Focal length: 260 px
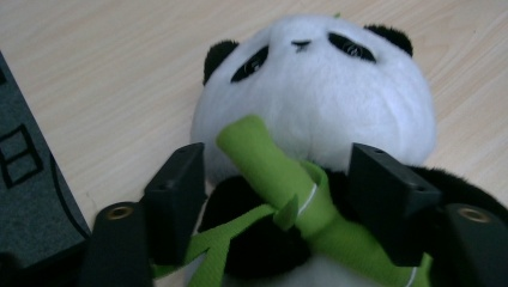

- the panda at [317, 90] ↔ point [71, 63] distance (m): 0.24
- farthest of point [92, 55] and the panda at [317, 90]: point [92, 55]
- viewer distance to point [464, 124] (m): 0.22
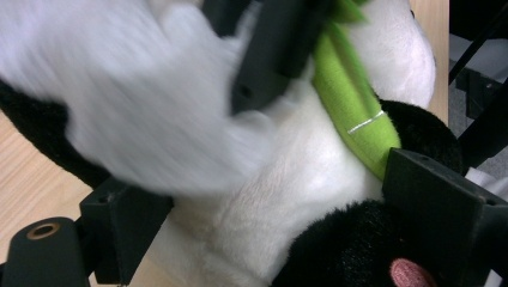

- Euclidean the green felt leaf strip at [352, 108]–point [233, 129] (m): 0.05
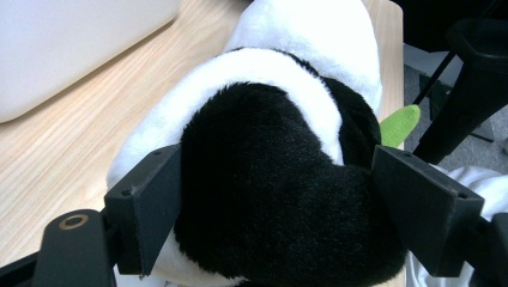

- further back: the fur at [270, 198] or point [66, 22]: point [66, 22]
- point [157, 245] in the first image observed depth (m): 0.07
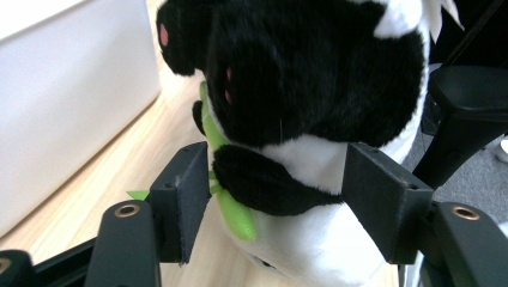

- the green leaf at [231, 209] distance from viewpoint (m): 0.15
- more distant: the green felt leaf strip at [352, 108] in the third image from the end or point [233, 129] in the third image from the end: green felt leaf strip at [352, 108] in the third image from the end
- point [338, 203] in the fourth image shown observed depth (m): 0.15
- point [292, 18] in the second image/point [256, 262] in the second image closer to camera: point [292, 18] in the second image
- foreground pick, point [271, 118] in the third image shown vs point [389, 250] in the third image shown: point [389, 250] in the third image shown
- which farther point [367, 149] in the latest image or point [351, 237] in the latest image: point [351, 237] in the latest image
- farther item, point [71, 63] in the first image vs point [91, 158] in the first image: point [71, 63] in the first image
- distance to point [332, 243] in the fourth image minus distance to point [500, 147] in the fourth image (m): -1.04
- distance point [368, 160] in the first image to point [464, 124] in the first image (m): 0.19
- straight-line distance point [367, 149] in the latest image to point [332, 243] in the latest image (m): 0.08
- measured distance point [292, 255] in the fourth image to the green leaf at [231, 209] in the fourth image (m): 0.05
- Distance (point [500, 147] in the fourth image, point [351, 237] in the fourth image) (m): 1.50
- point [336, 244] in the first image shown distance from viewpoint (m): 0.11
